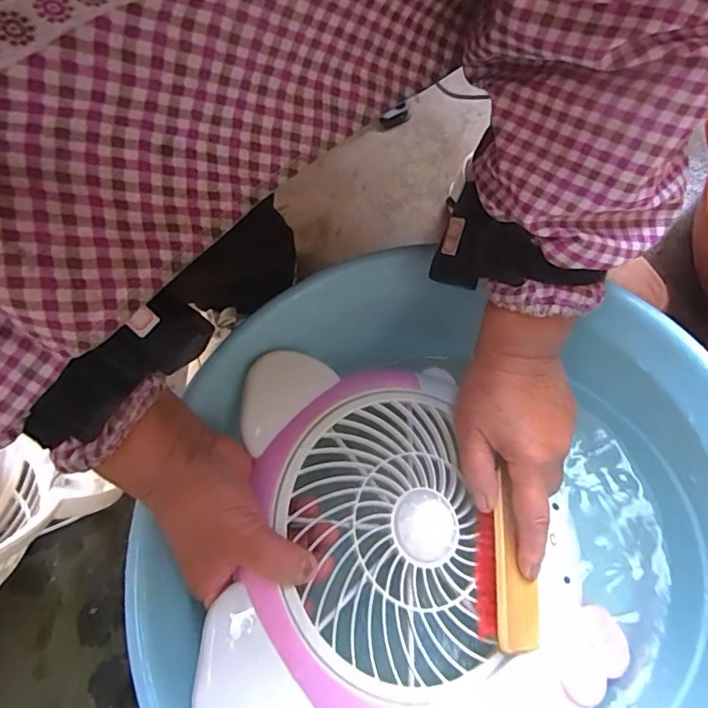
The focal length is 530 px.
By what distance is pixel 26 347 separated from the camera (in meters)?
0.255

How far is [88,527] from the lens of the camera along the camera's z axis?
0.475 metres

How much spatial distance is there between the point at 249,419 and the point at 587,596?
11.09 inches

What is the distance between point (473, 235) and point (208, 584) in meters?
0.272

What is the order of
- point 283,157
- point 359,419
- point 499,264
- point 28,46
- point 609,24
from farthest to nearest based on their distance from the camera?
point 359,419
point 499,264
point 283,157
point 609,24
point 28,46

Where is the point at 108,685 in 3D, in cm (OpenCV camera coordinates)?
(-18.6, 25.1, 42.2)

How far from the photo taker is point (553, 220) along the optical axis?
273 mm

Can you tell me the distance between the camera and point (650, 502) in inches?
15.64

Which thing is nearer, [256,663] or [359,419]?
[256,663]

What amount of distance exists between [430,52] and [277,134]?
101mm

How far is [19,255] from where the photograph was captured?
0.654 feet

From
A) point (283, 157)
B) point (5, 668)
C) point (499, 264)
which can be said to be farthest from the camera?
point (5, 668)

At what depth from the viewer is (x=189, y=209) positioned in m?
0.243

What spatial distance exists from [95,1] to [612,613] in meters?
0.462

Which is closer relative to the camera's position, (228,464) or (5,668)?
(228,464)

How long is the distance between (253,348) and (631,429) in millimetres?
300

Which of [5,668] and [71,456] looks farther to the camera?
[5,668]

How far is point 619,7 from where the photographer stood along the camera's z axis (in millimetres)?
210

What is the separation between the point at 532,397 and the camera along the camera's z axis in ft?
1.093

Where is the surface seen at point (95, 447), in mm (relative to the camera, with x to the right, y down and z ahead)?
(-134, 48, 285)

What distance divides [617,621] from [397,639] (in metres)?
0.176

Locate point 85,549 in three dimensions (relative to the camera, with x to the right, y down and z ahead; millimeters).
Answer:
(-227, 165, 469)

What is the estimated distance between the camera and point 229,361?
1.279 ft
